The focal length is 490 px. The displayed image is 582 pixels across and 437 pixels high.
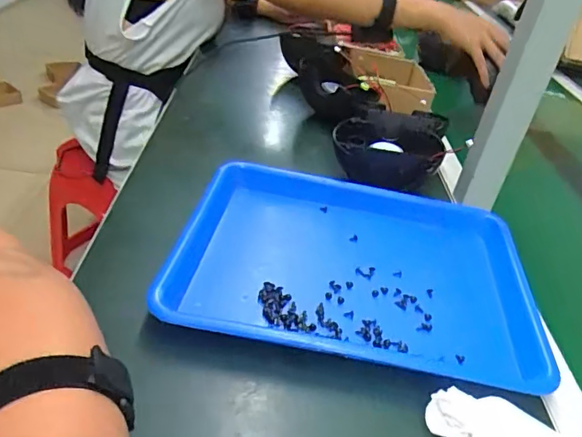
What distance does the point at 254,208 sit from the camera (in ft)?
1.712

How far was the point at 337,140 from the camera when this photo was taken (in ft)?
1.811

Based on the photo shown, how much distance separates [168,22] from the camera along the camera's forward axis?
763mm

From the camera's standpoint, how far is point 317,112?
2.389 feet

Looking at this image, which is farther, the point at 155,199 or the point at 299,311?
the point at 155,199

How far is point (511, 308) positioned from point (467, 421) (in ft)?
0.429

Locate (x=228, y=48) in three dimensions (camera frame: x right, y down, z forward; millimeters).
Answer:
(-100, -274, 794)

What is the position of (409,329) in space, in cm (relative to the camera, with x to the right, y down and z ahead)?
(10.4, 9.7, 42.0)

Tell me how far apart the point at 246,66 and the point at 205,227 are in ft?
1.415

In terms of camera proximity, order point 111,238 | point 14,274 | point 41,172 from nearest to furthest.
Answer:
point 14,274, point 111,238, point 41,172

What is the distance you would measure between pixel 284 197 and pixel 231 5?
603 mm

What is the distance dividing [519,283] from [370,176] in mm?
203

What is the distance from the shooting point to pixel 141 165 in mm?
556

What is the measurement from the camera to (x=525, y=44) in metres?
0.464

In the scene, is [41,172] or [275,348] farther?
[41,172]

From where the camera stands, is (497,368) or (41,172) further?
(41,172)

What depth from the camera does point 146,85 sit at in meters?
0.886

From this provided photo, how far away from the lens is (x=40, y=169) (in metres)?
1.643

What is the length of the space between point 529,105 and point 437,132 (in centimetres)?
12.5

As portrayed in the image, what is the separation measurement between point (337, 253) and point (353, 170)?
12.3 cm

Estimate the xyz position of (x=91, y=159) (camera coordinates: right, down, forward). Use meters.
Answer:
(-0.383, -0.113, 0.968)

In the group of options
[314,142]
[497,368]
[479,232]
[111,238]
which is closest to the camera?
[497,368]

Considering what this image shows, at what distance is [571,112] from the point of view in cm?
138.6
